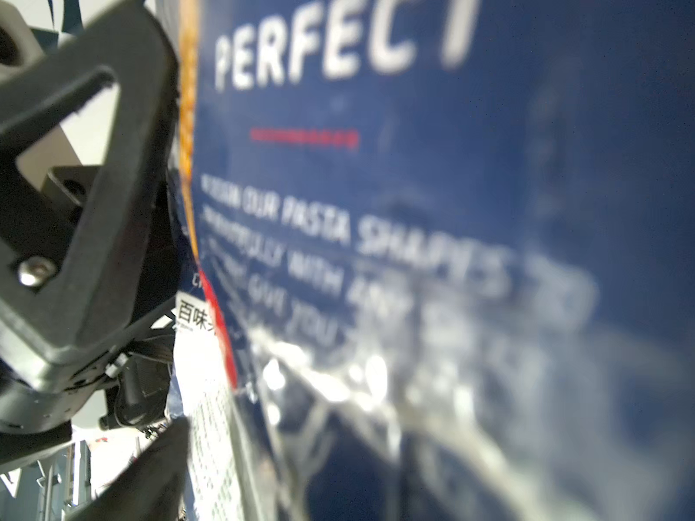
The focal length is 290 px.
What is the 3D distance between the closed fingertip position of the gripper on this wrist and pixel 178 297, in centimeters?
6.4

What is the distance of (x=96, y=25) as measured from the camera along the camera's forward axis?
5.8 centimetres

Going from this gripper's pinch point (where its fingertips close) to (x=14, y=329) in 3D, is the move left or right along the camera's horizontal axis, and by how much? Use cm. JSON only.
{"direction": "left", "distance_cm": 6.6}

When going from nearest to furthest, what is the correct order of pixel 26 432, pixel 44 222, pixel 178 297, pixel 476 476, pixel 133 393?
pixel 476 476
pixel 44 222
pixel 178 297
pixel 26 432
pixel 133 393

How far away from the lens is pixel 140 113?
0.06m

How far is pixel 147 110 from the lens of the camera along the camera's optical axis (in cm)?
6.3

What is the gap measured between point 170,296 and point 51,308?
1.68 inches

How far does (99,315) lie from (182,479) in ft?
0.15

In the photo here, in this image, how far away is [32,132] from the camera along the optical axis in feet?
0.21

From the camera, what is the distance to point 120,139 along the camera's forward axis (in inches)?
2.48

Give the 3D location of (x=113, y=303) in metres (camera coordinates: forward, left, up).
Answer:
(0.073, 0.064, -0.011)

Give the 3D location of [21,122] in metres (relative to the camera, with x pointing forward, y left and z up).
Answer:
(0.061, 0.079, 0.031)

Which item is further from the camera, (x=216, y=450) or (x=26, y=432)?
(x=26, y=432)

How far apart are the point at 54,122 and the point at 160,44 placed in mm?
35

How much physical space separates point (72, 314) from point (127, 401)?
0.873 feet

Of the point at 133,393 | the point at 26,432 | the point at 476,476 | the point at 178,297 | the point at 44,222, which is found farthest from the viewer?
the point at 133,393

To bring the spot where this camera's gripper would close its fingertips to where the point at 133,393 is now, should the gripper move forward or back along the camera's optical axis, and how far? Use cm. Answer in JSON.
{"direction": "forward", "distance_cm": 16.4}

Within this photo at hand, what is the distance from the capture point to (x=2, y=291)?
0.06 m

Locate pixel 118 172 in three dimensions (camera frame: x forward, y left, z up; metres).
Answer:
(0.064, 0.055, 0.020)

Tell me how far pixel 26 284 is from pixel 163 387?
0.833 feet

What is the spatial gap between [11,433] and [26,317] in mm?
159

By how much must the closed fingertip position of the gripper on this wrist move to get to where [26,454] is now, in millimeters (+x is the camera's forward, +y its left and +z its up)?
(55, 175, -56)

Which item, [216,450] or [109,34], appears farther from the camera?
[216,450]

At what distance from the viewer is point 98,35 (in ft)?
0.19

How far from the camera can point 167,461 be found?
66mm

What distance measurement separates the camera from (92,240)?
0.07 m

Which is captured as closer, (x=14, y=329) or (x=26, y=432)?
(x=14, y=329)
